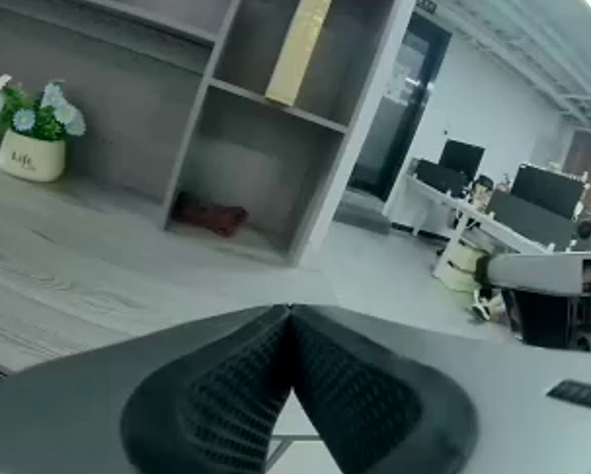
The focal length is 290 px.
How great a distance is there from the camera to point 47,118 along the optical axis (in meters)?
0.386

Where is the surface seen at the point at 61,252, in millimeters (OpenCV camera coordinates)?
(-312, 38, 347)

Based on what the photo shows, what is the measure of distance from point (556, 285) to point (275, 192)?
1.773ft

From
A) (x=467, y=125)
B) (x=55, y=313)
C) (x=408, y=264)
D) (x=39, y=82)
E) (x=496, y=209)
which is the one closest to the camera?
(x=55, y=313)

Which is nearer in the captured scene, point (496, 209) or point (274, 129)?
point (274, 129)

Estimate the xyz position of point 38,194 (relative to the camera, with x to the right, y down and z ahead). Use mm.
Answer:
(-443, -46, 415)

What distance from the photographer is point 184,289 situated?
40.6 cm

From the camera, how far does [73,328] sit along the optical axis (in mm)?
274

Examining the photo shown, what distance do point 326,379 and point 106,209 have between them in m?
0.524

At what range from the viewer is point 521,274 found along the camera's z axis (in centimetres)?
20.3

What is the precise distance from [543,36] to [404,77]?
1.693 metres

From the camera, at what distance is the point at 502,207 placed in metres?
2.222

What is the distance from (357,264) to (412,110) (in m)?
2.079

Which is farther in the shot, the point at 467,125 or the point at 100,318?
the point at 467,125

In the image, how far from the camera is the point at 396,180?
353.9 cm

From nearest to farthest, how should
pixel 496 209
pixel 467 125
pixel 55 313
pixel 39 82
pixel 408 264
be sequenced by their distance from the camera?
1. pixel 55 313
2. pixel 39 82
3. pixel 496 209
4. pixel 408 264
5. pixel 467 125

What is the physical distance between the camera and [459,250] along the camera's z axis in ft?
8.851

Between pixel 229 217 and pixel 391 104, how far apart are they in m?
3.272

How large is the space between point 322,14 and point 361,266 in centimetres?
237.1

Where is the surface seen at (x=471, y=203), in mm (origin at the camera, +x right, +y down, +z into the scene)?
(1725, -253, 2659)

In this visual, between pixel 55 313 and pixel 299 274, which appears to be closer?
pixel 55 313

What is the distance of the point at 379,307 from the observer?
2067 mm

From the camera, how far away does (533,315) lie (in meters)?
0.224
